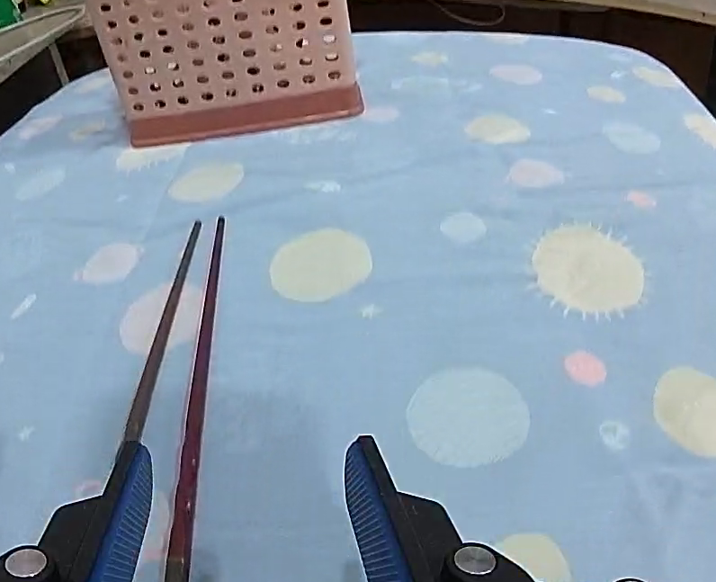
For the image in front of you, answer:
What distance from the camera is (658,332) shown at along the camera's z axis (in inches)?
9.27

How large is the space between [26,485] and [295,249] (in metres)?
0.18

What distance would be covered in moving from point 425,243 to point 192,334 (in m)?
0.13

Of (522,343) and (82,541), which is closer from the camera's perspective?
(82,541)

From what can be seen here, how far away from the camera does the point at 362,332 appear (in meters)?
0.25

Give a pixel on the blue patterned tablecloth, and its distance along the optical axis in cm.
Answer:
(515, 271), 27.1 cm

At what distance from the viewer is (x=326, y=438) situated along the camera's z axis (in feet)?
0.69

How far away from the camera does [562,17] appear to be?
0.71m

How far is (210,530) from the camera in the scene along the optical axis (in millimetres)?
184

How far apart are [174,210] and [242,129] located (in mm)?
101

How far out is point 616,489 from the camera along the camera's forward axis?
184mm

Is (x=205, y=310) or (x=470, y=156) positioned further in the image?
(x=470, y=156)

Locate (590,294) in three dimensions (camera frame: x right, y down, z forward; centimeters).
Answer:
(11.4, 0.1, 25.6)

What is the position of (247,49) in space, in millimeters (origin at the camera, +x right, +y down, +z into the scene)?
(-72, -172, 363)

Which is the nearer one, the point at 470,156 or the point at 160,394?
the point at 160,394

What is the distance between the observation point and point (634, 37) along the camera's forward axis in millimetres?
710

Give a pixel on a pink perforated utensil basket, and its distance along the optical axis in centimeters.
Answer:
(223, 41), 36.0 centimeters

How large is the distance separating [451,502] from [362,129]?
0.28 meters

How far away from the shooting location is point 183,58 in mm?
363
